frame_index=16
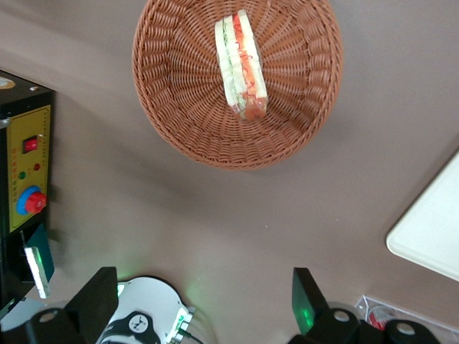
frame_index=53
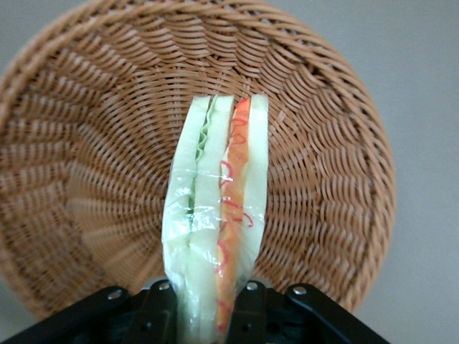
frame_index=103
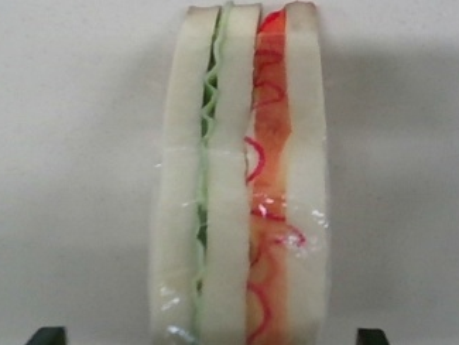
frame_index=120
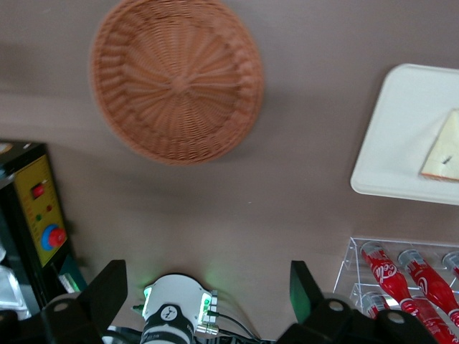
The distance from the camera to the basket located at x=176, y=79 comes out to 20 inches.
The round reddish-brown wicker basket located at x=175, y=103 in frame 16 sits 19 inches from the camera.
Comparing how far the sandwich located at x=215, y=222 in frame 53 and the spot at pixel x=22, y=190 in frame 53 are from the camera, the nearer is the sandwich located at x=215, y=222 in frame 53.
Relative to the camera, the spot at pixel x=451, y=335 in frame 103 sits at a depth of 10 inches.
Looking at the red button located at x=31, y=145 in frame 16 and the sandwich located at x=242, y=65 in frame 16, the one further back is the red button.
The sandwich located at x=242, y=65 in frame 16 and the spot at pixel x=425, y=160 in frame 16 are 14 inches apart.
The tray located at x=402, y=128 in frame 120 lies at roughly 21 inches from the camera.
